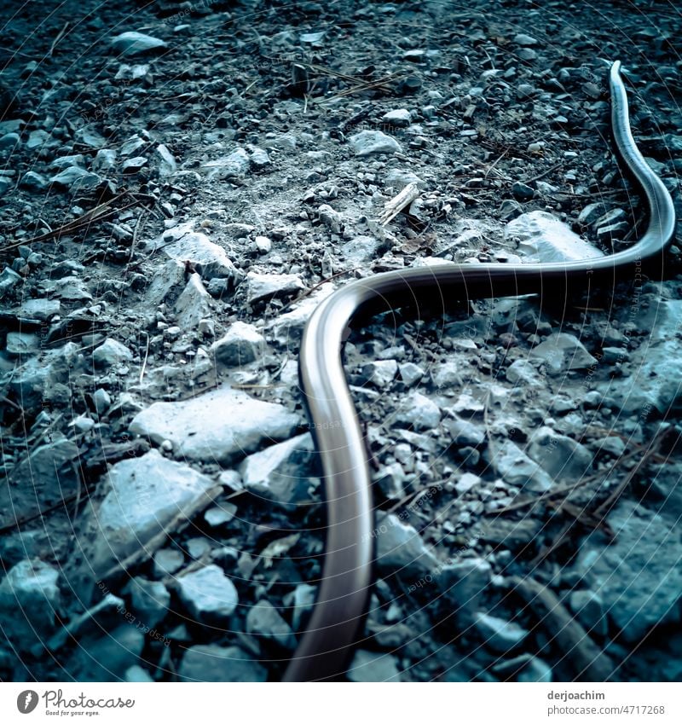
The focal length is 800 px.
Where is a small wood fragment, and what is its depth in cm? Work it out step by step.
Location: (399, 202)
Endpoints: (381, 221), (417, 186)
Span in the image = sqrt((417 - 381)^2 + (221 - 186)^2) = 50 px
True span: about 1.8 cm
Distance from the camera = focal length * true span / span in the image = 800 * 1.8 / 50 = 28.8 cm
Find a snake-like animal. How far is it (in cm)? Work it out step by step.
Location: (343, 419)
Endpoints: (284, 679), (625, 90)
Span in the image = sqrt((625 - 284)^2 + (679 - 90)^2) = 681 px
True span: about 19.7 cm
Distance from the camera = focal length * true span / span in the image = 800 * 19.7 / 681 = 23.1 cm
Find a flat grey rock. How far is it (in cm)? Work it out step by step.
Location: (215, 425)
Endpoints: (130, 428), (297, 423)
Span in the image = sqrt((297 - 130)^2 + (428 - 423)^2) = 167 px
True span: about 4.8 cm
Distance from the camera = focal length * true span / span in the image = 800 * 4.8 / 167 = 23.0 cm
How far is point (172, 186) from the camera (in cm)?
30.4
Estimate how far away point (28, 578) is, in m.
0.205
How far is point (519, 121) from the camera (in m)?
0.340
